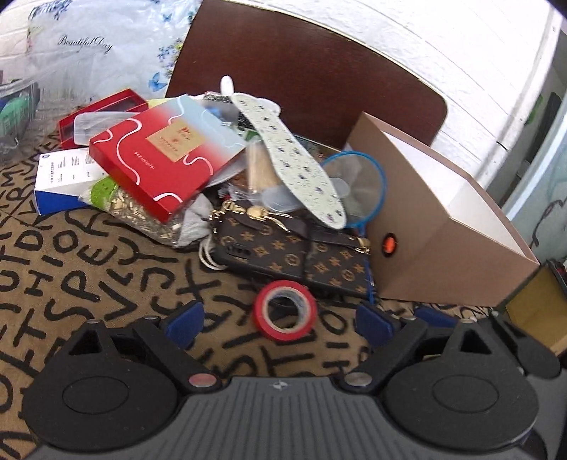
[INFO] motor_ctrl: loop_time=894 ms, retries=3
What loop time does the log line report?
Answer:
894 ms
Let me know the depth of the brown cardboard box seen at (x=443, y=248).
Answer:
The depth is 20.7 cm.
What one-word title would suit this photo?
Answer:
Clutter
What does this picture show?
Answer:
A pile of assorted items, including boxes, a patterned brown wallet-like item and a white dotted insole-shaped object, lies on a brown patterned surface beside an open cardboard box, with dark gripper parts in the foreground.
